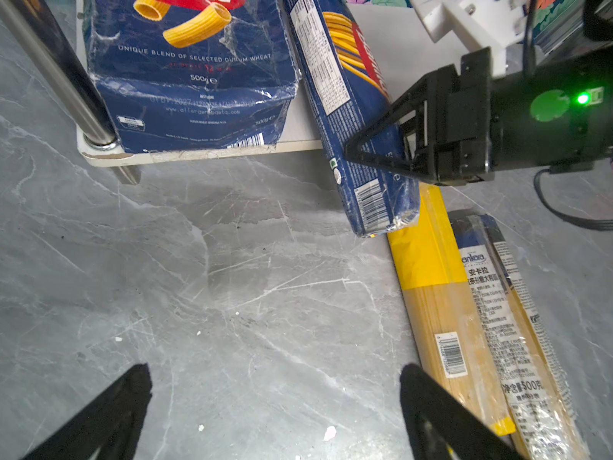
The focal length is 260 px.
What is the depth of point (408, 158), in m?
0.209
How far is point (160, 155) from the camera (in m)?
0.232
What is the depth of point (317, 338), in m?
0.269
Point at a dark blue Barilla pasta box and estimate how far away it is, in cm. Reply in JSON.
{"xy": [194, 79], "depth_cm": 17.8}
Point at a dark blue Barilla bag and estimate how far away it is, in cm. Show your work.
Position in the image: (354, 119)
Opposite edges: (317, 123), (389, 98)
Apparent span = √((389 - 317)² + (123 - 98)²) = 76 px
Physical span ≈ 6.4 cm
Distance from the camera = focal length × physical span / apparent span = 260 × 6.4 / 76 = 21.9 cm
